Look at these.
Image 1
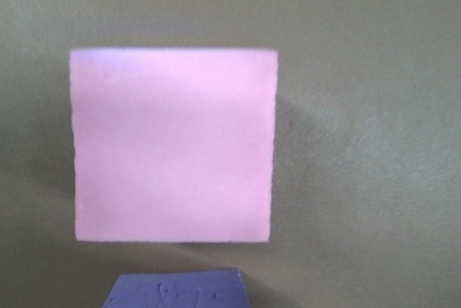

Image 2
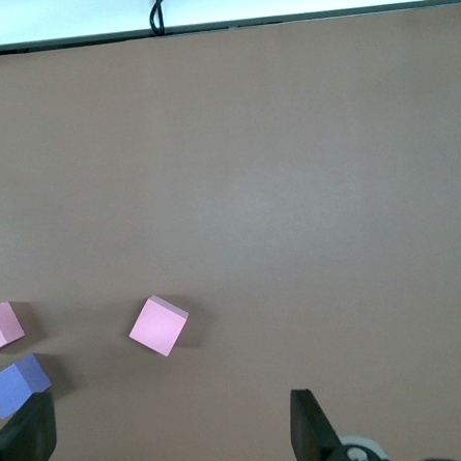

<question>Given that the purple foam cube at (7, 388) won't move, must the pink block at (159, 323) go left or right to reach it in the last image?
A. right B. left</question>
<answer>B. left</answer>
